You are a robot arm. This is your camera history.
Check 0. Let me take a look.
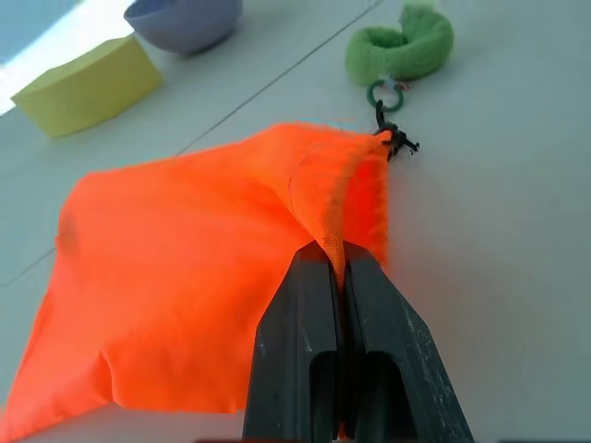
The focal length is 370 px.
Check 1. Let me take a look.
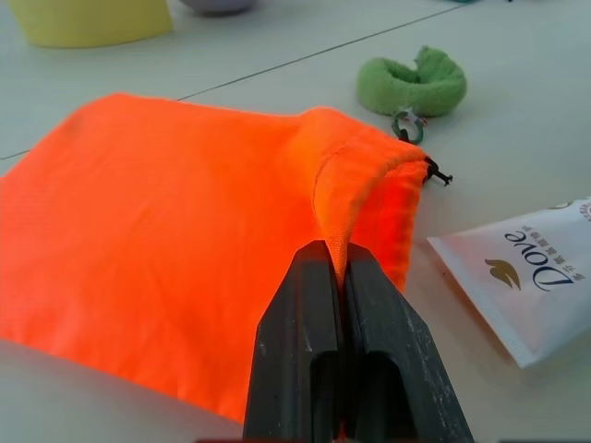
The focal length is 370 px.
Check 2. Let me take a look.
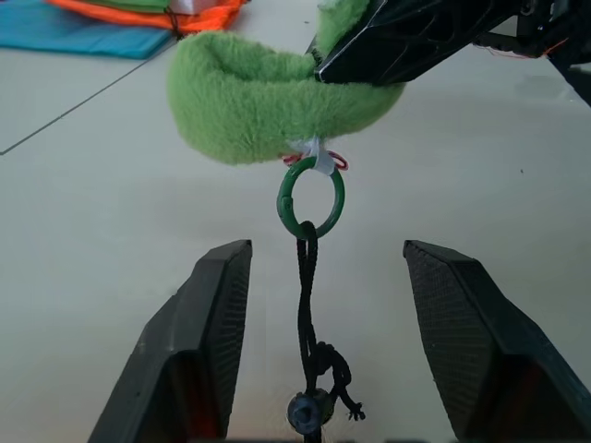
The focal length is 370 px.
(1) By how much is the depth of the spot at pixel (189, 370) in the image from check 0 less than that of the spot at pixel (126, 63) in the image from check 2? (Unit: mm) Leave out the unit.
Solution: 207
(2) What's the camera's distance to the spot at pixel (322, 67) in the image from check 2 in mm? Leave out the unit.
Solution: 104
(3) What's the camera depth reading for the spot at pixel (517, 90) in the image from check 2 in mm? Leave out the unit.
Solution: 329
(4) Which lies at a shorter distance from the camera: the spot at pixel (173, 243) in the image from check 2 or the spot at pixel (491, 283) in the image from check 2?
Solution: spot at pixel (491, 283) in the image from check 2
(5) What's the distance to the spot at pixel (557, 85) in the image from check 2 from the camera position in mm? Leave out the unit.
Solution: 345
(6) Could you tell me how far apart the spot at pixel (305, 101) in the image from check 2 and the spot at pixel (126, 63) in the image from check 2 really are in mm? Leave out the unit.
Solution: 293
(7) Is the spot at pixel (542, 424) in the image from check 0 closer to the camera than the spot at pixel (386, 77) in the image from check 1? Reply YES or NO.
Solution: YES
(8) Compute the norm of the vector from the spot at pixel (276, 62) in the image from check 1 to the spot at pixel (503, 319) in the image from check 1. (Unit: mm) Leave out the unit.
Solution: 261
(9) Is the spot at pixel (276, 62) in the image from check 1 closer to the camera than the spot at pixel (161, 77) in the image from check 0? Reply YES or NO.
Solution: YES
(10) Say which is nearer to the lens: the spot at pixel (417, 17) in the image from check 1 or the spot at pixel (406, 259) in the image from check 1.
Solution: spot at pixel (406, 259) in the image from check 1
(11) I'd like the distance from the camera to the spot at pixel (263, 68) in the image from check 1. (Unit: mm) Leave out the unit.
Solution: 297
